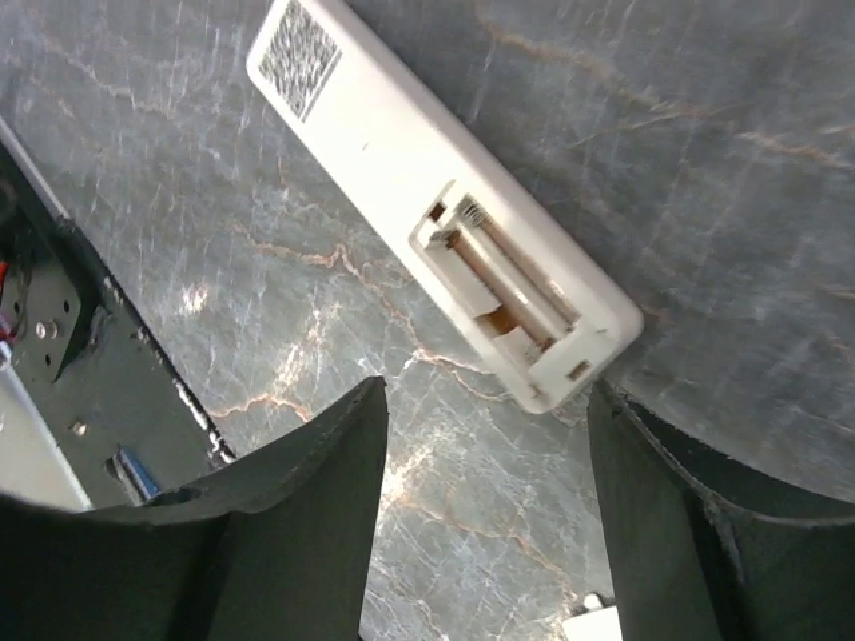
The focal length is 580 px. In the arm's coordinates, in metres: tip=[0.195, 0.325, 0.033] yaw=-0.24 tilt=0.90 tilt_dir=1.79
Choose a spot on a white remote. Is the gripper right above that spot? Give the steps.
White remote: pixel (531, 299)
Spot straight below the gripper: (499, 383)
Error right in the picture ≈ 0.007 m
Error up in the picture ≈ 0.022 m
Picture right, in the arm's axes = (cos(yaw), sin(yaw)) = (cos(-0.24), sin(-0.24)) = (0.971, -0.238)
Picture up, in the arm's axes = (-sin(yaw), cos(yaw)) = (0.238, 0.971)
Move = error right * picture right + error up * picture up = 0.007 * (0.971, -0.238) + 0.022 * (0.238, 0.971) = (0.012, 0.020) m
Target = tip + move = (0.195, 0.325) + (0.012, 0.020) = (0.207, 0.345) m
Length of the move = sqrt(0.012^2 + 0.020^2) = 0.023 m
Lined up (within 0.02 m)? 0.023 >= 0.02, so no
